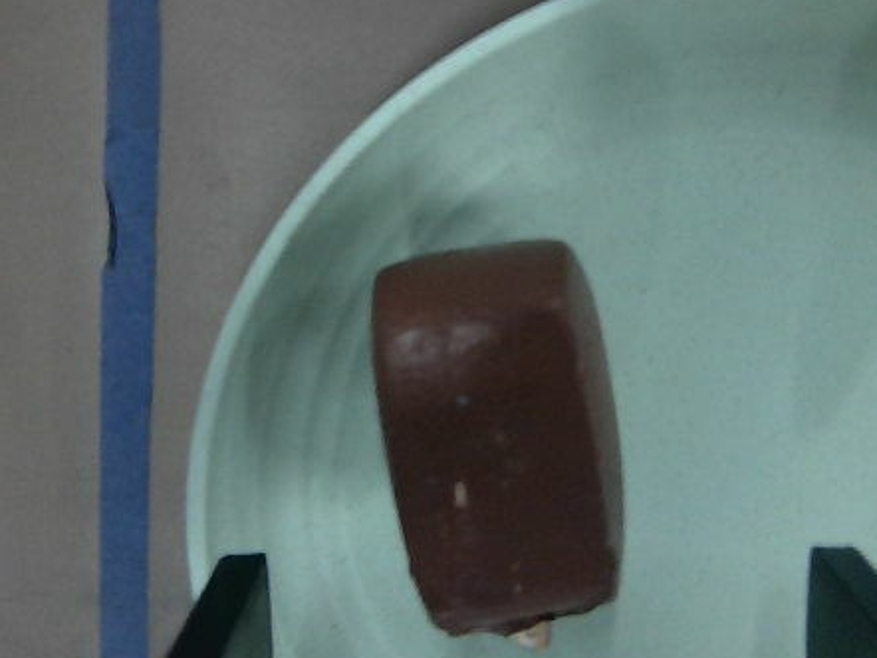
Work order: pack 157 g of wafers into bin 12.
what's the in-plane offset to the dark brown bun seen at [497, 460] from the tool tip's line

7 millimetres left / 28 millimetres up

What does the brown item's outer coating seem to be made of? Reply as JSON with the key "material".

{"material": "chocolate"}

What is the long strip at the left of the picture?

A strip of blue tape

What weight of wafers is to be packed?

157 g

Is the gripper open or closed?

Open

